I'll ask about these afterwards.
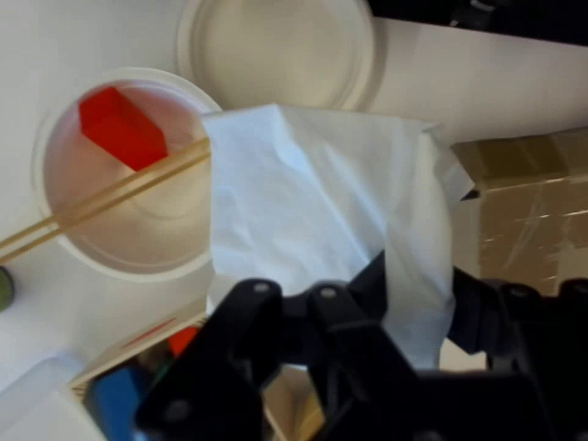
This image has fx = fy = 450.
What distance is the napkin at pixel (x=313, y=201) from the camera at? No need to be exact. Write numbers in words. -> seventeen centimetres
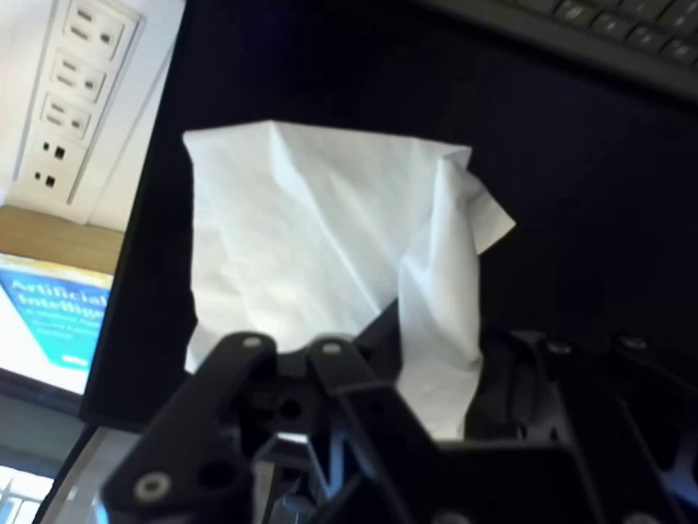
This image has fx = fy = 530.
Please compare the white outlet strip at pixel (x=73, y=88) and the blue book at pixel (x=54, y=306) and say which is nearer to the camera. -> the white outlet strip
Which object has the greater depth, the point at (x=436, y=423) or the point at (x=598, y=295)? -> the point at (x=598, y=295)
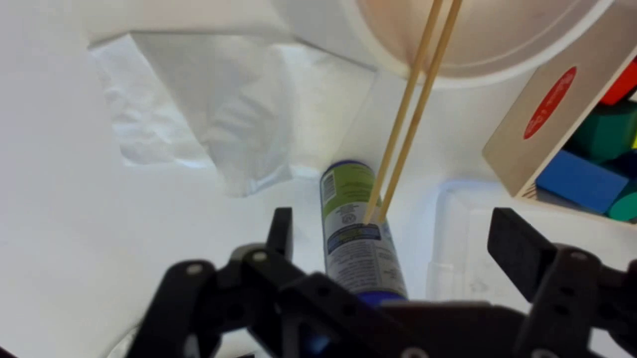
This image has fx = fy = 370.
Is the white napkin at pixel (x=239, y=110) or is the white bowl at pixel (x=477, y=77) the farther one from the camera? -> the white napkin
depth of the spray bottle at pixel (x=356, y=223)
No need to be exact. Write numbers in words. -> twenty-six centimetres
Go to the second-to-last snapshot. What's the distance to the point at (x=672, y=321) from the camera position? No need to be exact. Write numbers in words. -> thirty-one centimetres
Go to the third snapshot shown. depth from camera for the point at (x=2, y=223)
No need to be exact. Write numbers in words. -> thirty-five centimetres
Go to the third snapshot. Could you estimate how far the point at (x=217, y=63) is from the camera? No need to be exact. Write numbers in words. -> twenty-seven centimetres
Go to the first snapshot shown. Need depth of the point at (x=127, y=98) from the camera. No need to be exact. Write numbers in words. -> thirty-four centimetres
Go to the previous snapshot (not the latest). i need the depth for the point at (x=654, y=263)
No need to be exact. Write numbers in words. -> thirty centimetres
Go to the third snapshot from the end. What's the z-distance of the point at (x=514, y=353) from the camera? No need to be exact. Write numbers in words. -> ten centimetres
